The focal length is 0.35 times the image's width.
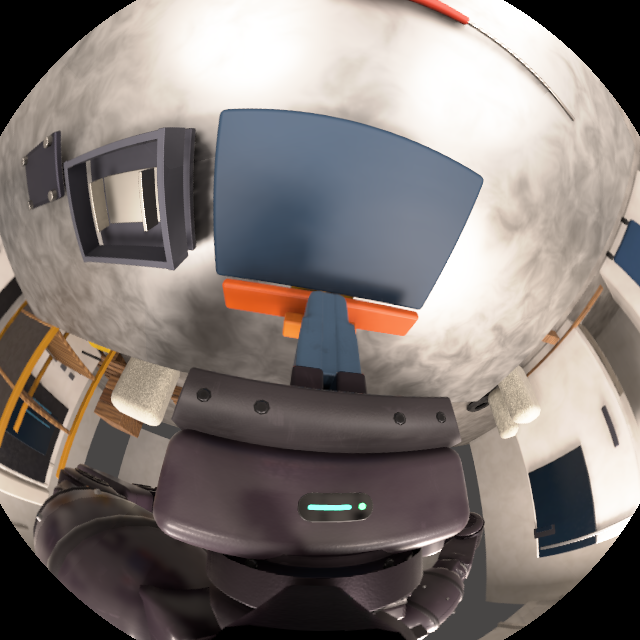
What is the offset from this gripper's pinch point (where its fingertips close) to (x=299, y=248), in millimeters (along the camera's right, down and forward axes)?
(-14, -46, 9)

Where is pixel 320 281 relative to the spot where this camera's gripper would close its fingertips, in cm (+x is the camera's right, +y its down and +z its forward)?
(-0.1, -2.6, 2.7)

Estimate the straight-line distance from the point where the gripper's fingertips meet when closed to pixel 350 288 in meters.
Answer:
0.043

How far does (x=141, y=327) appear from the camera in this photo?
0.308 metres

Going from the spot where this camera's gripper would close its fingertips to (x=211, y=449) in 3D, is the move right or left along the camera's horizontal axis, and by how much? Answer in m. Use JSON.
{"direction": "left", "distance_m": 0.029}

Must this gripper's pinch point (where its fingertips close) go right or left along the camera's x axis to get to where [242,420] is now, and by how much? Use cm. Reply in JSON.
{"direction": "left", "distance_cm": 2.2}

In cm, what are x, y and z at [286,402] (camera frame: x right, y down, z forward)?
(-1.0, 2.4, 6.2)

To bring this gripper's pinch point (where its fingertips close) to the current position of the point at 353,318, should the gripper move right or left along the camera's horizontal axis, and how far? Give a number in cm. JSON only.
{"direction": "right", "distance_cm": 2.2}

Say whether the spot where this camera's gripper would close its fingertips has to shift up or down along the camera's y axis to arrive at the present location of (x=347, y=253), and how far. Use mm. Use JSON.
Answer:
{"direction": "up", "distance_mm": 43}

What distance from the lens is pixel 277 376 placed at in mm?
381

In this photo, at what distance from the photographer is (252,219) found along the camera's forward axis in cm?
12.6

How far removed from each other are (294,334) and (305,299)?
0.091ft

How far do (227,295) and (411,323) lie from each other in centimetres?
13.2

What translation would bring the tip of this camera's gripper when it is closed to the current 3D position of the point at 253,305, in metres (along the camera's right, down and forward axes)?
(-0.047, -0.009, 0.016)

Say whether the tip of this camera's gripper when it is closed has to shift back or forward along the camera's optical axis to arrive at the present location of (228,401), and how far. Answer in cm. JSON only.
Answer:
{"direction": "back", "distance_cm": 7.4}

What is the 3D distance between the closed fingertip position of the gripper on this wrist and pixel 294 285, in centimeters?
4.3

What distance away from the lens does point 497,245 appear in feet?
0.645

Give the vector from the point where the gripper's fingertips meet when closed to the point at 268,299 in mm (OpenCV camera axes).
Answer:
(-35, -12, 11)

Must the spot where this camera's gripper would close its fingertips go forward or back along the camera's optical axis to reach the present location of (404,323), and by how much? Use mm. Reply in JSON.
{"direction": "forward", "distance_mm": 23}

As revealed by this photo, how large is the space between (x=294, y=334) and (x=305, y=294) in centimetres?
3.1
